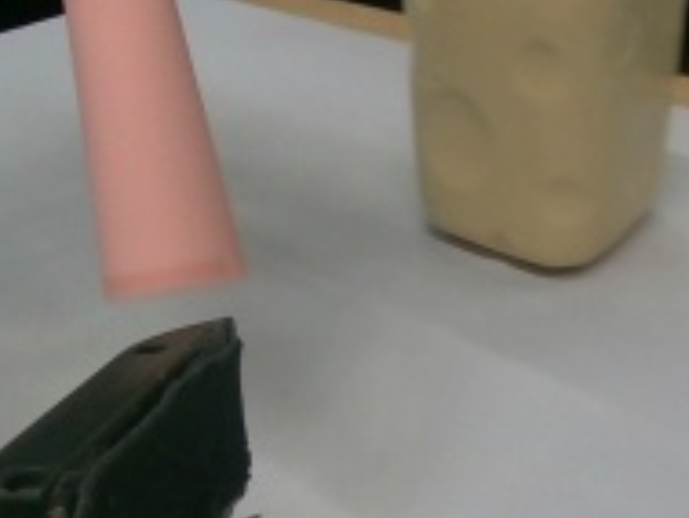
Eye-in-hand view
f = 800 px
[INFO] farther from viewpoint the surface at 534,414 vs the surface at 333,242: surface at 333,242
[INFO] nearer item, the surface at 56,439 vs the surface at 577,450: surface at 56,439
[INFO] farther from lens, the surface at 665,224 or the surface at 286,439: surface at 665,224
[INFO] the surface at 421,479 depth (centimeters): 22.3
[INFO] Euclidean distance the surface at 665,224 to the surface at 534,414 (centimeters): 12.9
